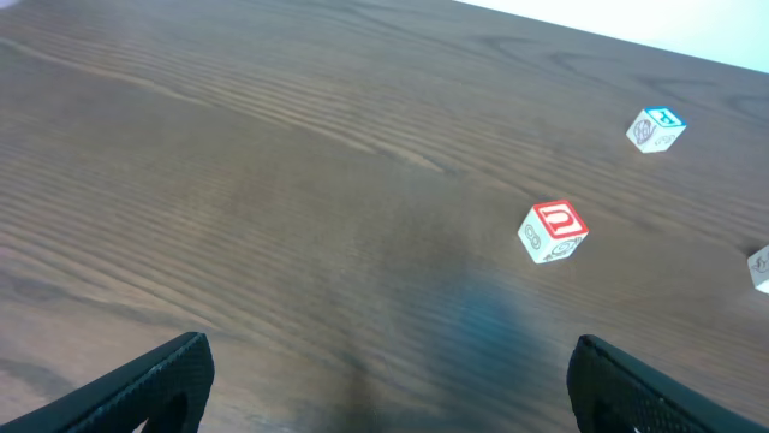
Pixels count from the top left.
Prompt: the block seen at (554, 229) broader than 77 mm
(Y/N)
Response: N

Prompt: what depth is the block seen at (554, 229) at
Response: Roughly 0.264 m

